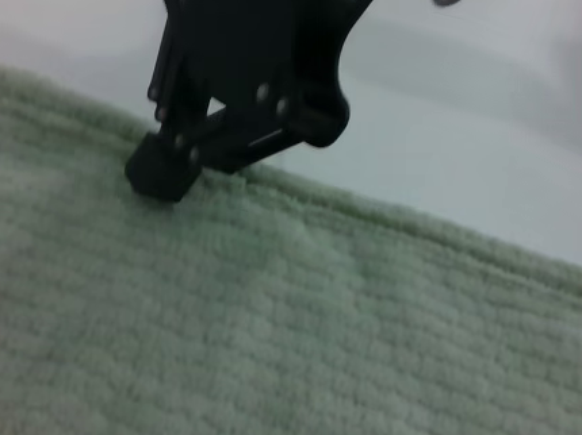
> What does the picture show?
A black gripper is at the edge of a pale green, ribbed cloth, with a plain whitish surface beyond it.
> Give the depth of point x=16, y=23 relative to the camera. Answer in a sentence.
Looking through the camera, point x=16, y=23 is about 0.362 m away.
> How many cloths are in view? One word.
One
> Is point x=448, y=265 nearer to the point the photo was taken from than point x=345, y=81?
Yep.
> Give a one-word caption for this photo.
Gripper
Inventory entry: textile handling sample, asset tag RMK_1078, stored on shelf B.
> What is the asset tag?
The asset tag is RMK_1078.
